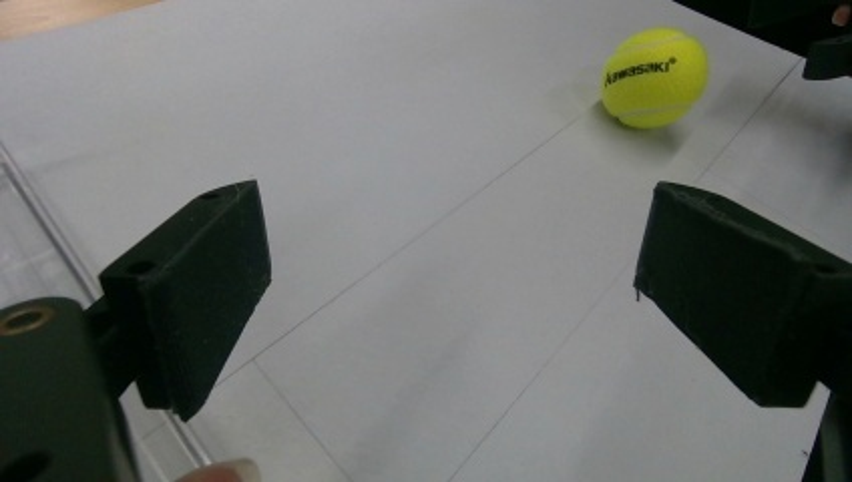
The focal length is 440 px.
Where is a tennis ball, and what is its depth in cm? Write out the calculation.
Pixel: (656, 77)
Opposite edges: (615, 49), (692, 104)
Apparent size = √((692 - 615)² + (104 - 49)²) = 95 px
Actual size ≈ 6.3 cm
Distance from the camera = focal length × actual size / apparent size = 440 × 6.3 / 95 = 29.2 cm
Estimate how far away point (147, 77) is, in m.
0.283
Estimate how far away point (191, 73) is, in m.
0.291
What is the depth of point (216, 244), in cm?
7.8
